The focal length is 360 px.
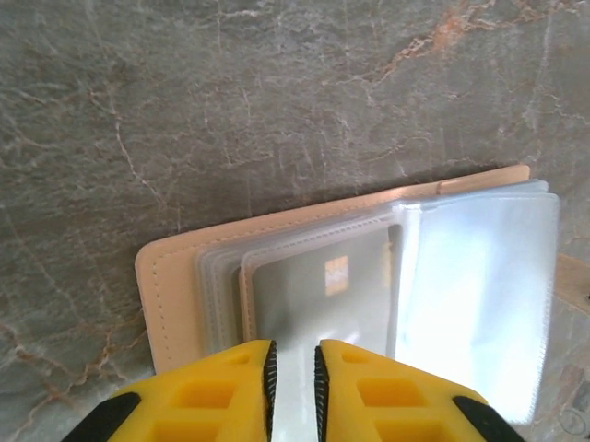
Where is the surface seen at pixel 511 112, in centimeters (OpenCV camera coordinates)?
(9.1, -4.5, 14.8)

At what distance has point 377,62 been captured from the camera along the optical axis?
10.7cm

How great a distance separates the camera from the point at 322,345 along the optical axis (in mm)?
84

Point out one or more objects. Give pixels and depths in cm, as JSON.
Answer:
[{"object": "card holder", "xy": [176, 286], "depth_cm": 8.9}, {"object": "grey credit card", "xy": [313, 295], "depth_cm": 10.1}]

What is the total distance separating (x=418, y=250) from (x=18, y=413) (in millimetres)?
119

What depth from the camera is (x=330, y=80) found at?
101 millimetres

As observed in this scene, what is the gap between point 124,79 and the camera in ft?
0.247

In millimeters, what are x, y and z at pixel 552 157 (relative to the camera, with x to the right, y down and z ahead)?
(128, -32, 175)

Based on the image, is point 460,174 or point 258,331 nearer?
point 258,331

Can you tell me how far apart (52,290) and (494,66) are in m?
0.159

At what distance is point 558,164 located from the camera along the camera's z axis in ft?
0.589

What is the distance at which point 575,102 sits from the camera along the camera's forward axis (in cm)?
17.3

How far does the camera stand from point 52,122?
0.071 metres

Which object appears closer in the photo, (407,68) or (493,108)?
(407,68)

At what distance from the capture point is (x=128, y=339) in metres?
0.090

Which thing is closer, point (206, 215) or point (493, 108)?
point (206, 215)

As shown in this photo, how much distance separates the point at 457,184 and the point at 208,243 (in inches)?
3.88
